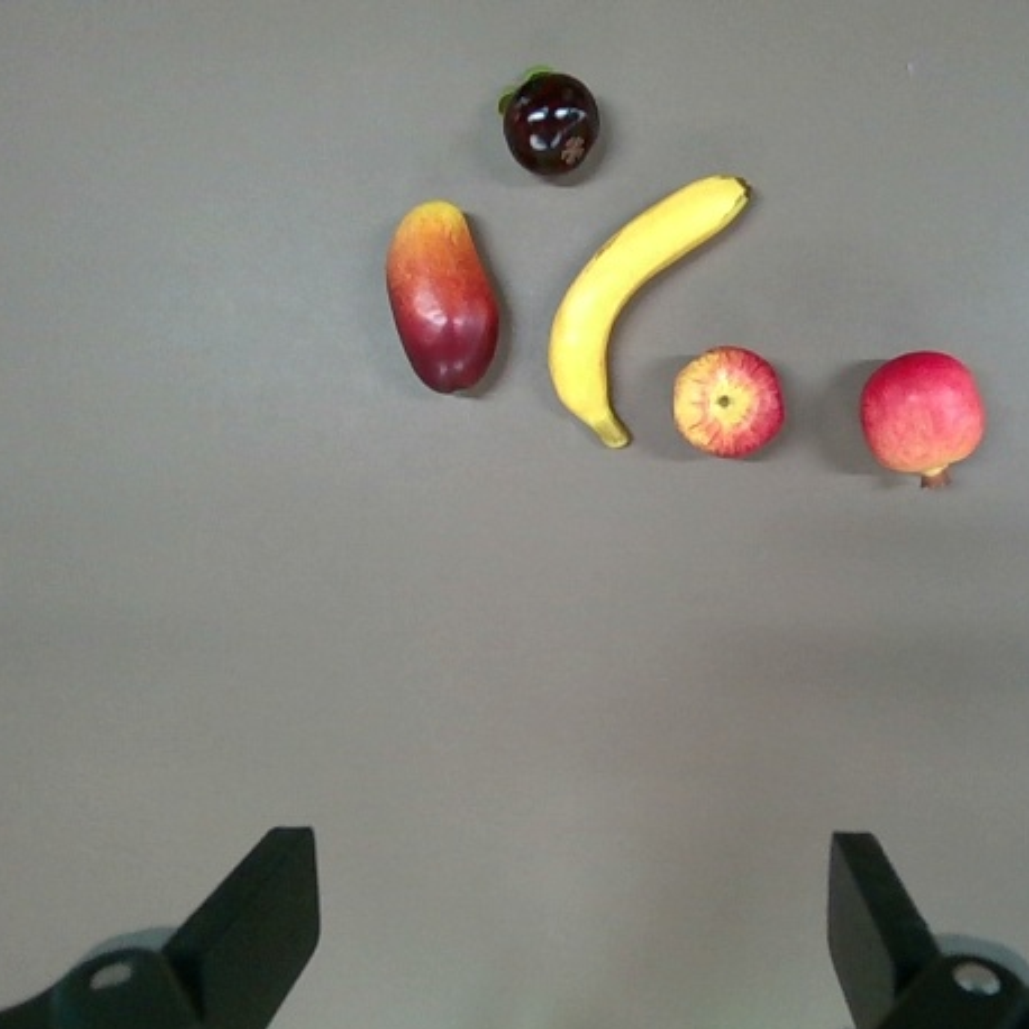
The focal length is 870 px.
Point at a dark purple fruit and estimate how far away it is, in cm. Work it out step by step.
Location: (553, 117)
Opposite edges: (504, 122), (598, 122)
Span in pixels = 598 − 504 = 94 px
Physical span ≈ 5.9 cm
Depth = focal length × physical span / span in pixels = 870 × 5.9 / 94 = 54.6 cm
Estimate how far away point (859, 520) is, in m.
0.62
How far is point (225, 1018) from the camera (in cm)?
11.9
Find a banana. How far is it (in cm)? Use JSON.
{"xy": [661, 234], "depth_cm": 55.4}
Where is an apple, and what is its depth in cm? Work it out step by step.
Location: (726, 387)
Opposite edges: (729, 347), (729, 457)
Span in pixels = 457 − 347 = 110 px
Physical span ≈ 6.9 cm
Depth = focal length × physical span / span in pixels = 870 × 6.9 / 110 = 54.6 cm
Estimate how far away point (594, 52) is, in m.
0.57
